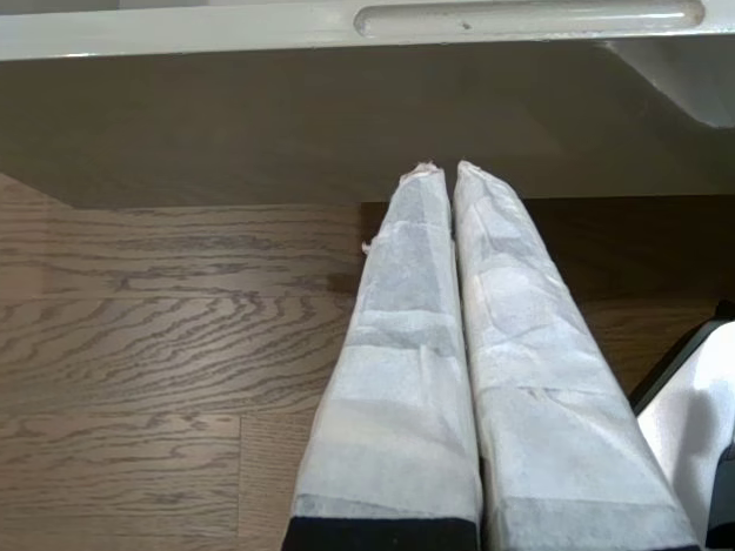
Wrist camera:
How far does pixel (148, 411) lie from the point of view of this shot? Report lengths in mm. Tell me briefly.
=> The camera is separated from pixel (148, 411) by 846 mm.
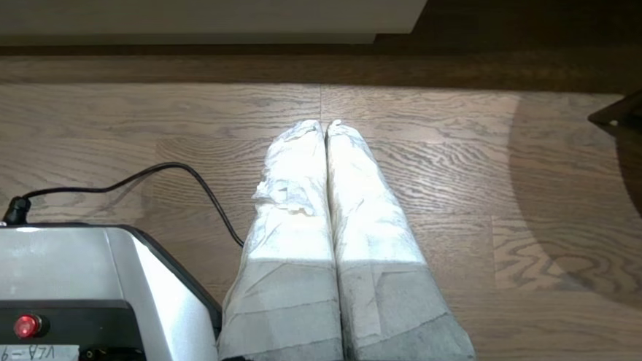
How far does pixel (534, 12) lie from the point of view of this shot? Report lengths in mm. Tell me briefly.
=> The camera is separated from pixel (534, 12) by 921 mm.
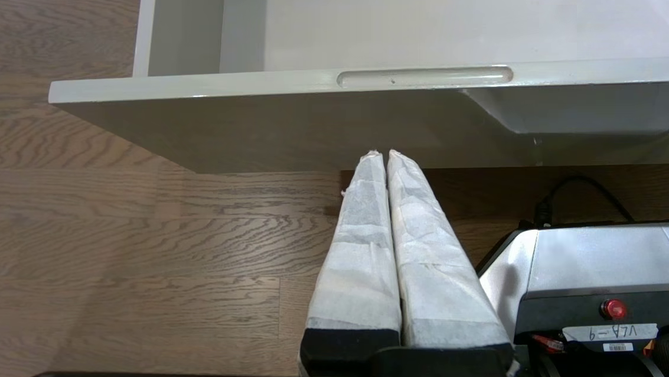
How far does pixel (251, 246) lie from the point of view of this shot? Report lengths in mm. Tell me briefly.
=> The camera is separated from pixel (251, 246) by 853 mm.
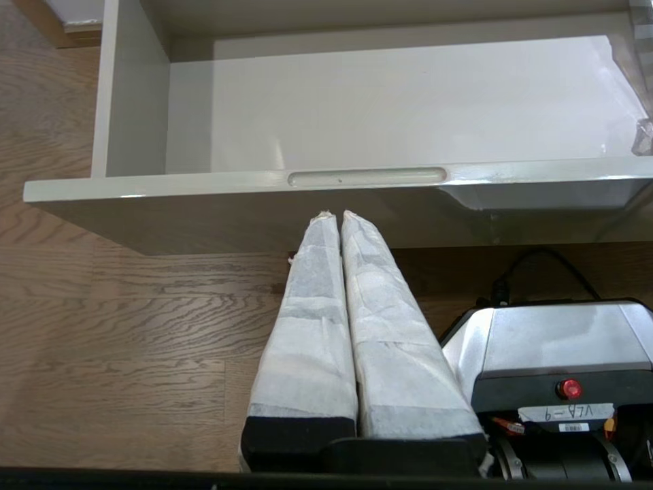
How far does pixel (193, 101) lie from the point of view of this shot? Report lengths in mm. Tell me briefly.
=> The camera is separated from pixel (193, 101) by 588 mm.
